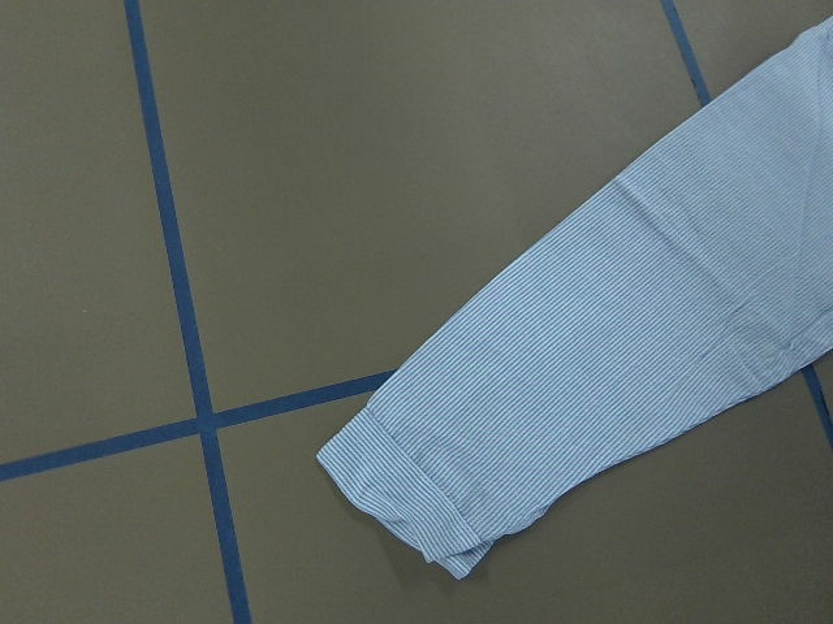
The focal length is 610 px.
- Give your best guess for how wide the cuff is. I need it in mm.
= 38
- How far into the scene is the cuff, counting from the camera? I need it in mm.
= 367
- Measure the cuff for me, longest side. I need it in mm.
= 113
